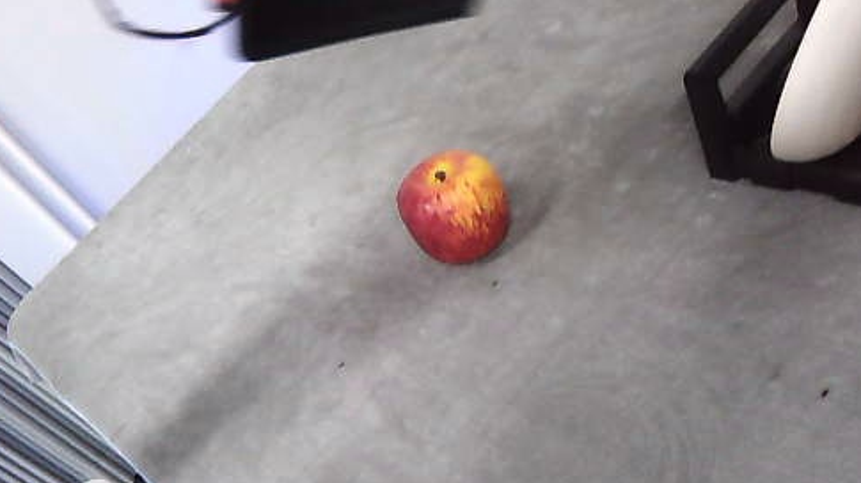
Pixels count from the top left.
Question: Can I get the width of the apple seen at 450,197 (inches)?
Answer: 2.7 in.

